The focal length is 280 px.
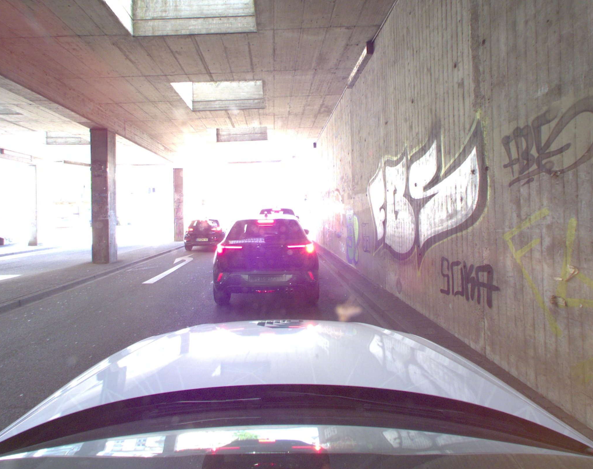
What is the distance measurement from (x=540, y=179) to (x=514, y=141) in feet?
1.31

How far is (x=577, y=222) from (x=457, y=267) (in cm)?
137

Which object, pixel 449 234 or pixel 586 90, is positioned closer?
pixel 586 90

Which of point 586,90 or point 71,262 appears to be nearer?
point 586,90

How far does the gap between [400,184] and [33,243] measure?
19068 millimetres

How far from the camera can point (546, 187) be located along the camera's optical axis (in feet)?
7.39

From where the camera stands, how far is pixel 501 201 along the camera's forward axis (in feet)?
8.77

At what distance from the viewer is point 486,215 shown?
114 inches

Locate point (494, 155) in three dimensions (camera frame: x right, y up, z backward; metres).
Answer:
(1.83, 0.74, -2.71)

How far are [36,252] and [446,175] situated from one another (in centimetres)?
1740

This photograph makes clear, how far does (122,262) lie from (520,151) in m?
9.47

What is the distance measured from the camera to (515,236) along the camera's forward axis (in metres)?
2.57

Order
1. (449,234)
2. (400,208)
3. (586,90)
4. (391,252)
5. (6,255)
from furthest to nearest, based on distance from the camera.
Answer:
1. (6,255)
2. (391,252)
3. (400,208)
4. (449,234)
5. (586,90)

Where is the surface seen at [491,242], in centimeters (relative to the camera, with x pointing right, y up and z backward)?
(184, -6, -283)

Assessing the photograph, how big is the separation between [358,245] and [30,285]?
7.22m

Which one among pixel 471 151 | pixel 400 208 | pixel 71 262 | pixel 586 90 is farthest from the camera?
pixel 71 262

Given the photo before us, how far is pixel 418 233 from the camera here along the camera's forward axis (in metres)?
4.19

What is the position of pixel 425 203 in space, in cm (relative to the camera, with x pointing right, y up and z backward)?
(173, 43, -395)

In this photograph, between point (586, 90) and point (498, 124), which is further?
point (498, 124)

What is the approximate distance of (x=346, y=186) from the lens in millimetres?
8050

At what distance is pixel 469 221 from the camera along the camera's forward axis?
310 cm

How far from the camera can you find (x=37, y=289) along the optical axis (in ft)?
17.4

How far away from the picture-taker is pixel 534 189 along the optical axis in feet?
7.72
